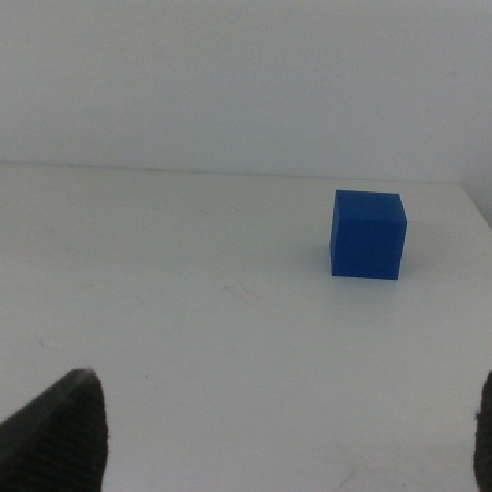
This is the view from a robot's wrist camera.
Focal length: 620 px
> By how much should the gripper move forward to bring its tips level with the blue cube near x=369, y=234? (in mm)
About 327 millimeters.
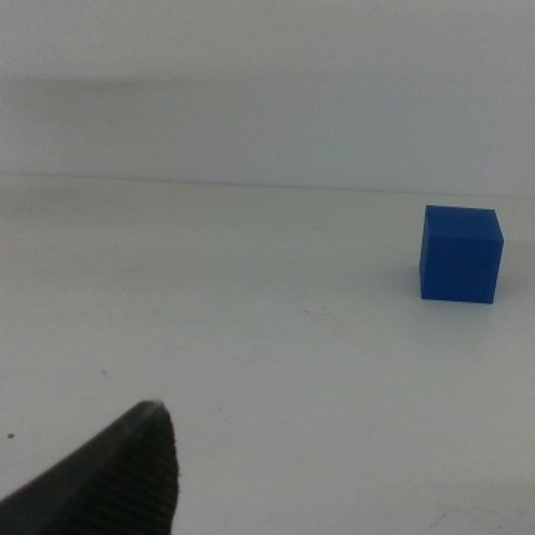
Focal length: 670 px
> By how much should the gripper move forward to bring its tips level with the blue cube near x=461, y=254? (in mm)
About 327 millimeters.
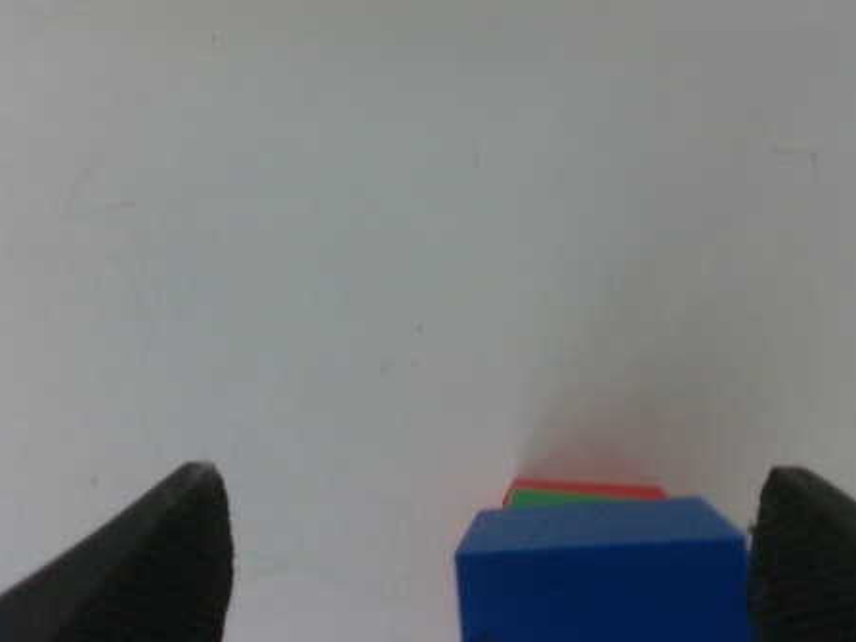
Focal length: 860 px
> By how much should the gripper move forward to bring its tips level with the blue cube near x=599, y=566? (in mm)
About 35 millimeters.
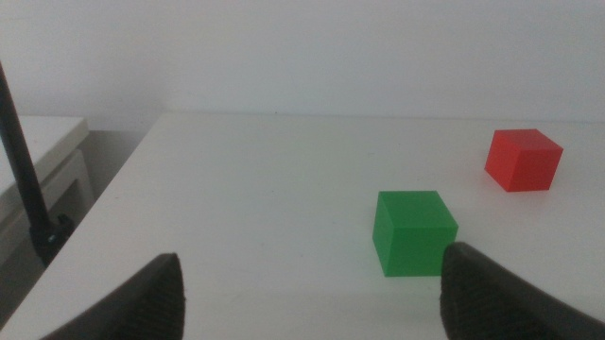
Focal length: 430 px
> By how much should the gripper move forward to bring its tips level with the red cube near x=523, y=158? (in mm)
About 329 millimeters.
